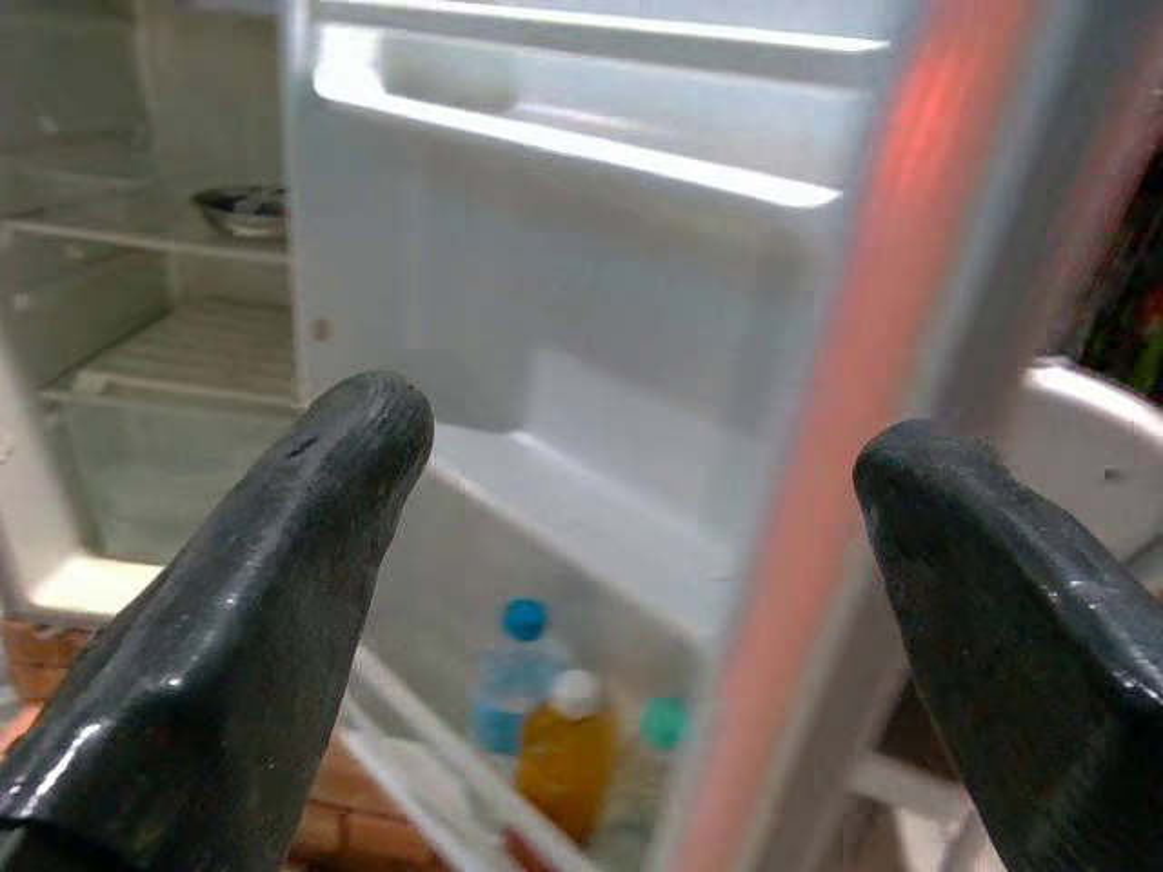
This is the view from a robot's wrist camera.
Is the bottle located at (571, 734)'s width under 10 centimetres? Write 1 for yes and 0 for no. 1
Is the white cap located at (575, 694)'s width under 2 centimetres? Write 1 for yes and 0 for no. 0
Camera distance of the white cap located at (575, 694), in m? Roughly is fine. Roughly 0.47 metres from the viewpoint.
